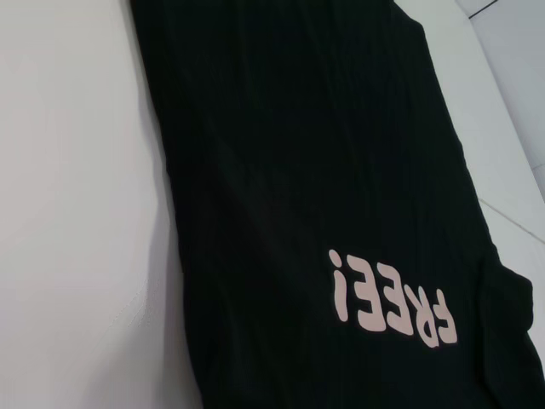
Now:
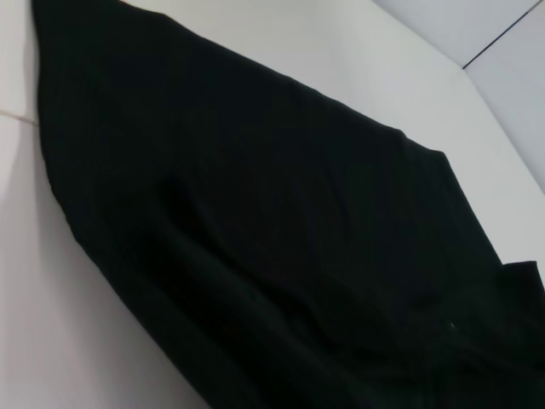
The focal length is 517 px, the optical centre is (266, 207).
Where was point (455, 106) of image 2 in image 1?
[459, 50]
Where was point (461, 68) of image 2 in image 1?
[468, 17]
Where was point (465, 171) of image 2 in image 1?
[460, 107]
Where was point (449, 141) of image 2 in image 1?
[451, 78]
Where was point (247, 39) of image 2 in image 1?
out of view
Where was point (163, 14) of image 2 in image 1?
out of view
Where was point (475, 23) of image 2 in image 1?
out of view
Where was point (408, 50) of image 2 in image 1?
out of view
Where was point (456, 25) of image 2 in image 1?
out of view
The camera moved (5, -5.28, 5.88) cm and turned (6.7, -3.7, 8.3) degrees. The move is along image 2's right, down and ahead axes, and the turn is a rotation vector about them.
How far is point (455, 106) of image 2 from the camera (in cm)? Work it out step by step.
Same point in image 1: (459, 50)
Lens distortion: small
With the camera's turn undone = (459, 50) rotated by (-6.7, 3.7, -8.3) degrees = (471, 83)
Parallax in y = 83 - 106 = -23 px
Pixels from centre = 83 - 207 = -124 px
Depth = (focal length × move down - pixels from centre × move ahead) / parallax = (517 × (-5.28) - (-124) × 5.88) / (-23) = (-2729.76 - (-729.12)) / (-23) = -2000.64 / (-23) = 87.0 cm
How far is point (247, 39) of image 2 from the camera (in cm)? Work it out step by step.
Same point in image 1: out of view, so can't triangulate
Depth by eye ≈ 52.1 cm
